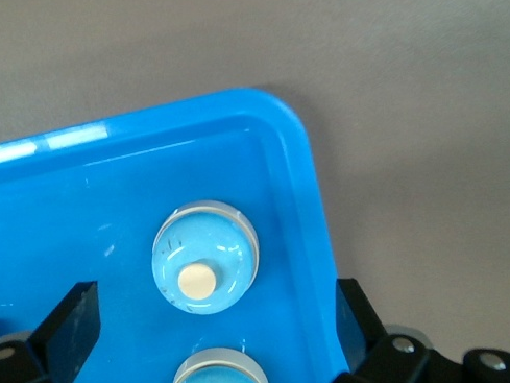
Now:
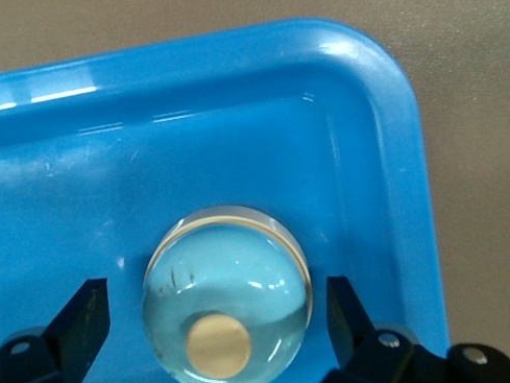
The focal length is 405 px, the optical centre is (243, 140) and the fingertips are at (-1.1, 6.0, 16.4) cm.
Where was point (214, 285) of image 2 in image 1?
[195, 248]
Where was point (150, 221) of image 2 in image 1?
[155, 212]
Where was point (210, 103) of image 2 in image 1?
[187, 137]
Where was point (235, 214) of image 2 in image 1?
[208, 205]
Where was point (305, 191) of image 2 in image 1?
[249, 185]
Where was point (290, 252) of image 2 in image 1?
[243, 227]
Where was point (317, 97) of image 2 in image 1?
[252, 130]
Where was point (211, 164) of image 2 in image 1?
[191, 174]
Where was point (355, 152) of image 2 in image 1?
[276, 163]
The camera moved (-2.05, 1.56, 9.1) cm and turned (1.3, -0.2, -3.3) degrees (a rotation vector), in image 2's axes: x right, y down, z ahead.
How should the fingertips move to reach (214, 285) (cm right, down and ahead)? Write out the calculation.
In image 1: (195, 248)
Lens distortion: small
With the camera's turn undone = (195, 248) rotated by (-1.3, 0.2, 3.3) degrees = (190, 255)
Shift in y = 255 - 285 = -30 px
Pixels from centre = 255 - 140 = 115 px
Depth = (focal length · move down - pixels from centre · move ahead) / shift = (405 · 1.56 - 115 · 9.1) / (-30) = (631.8 - 1046.5) / (-30) = -414.7 / (-30) = 13.8 cm
Right of the camera = (x - centre x) · depth / focal length = (214 - 243) · 13.8 / 405 = -1.0 cm
Down from the camera = (y - centre y) · depth / focal length = (285 - 140) · 13.8 / 405 = 4.9 cm
From the fingertips = (right, down, depth) - fingertips = (-1.0, 4.9, 13.8) - (-1.1, 6.0, 16.4) = (0.1, -1.1, -2.6) cm
Is that point where the fingertips would close? maybe
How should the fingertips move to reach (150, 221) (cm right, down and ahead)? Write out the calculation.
In image 1: (155, 212)
Lens distortion: small
With the camera's turn undone = (155, 212) rotated by (-1.3, 0.2, 3.3) degrees = (152, 216)
Shift in y = 216 - 221 = -5 px, too small to triangulate
Depth by eye ≈ 16.5 cm
Right of the camera = (x - centre x) · depth / focal length = (150 - 243) · 16.5 / 405 = -3.8 cm
Down from the camera = (y - centre y) · depth / focal length = (221 - 140) · 16.5 / 405 = 3.3 cm
From the fingertips = (right, down, depth) - fingertips = (-3.8, 3.3, 16.5) - (-1.1, 6.0, 16.4) = (-2.7, -2.7, 0.1) cm
Is that point where the fingertips would close? no
